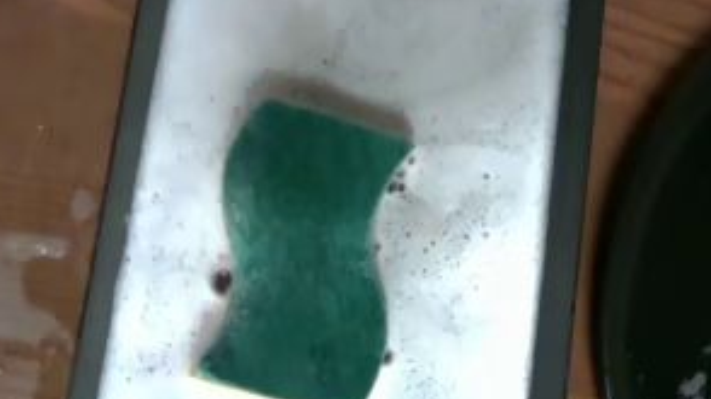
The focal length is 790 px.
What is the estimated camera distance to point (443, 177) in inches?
13.44

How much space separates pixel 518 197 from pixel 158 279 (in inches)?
6.15

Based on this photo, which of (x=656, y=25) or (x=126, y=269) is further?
(x=656, y=25)

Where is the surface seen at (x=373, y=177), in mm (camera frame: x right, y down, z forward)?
(8, -9, 328)

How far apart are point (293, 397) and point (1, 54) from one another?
0.189 m

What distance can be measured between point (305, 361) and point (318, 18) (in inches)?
5.75

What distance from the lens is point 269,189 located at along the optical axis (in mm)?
316

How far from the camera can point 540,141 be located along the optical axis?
1.142 feet

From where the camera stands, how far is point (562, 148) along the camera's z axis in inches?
13.67

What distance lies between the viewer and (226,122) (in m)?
0.333

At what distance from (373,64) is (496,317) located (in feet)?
0.402

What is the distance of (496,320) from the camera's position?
1.102 feet

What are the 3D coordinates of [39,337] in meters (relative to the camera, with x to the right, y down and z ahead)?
(-0.128, 0.056, 0.327)

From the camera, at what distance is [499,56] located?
351mm

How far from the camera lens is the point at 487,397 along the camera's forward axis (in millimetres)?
331
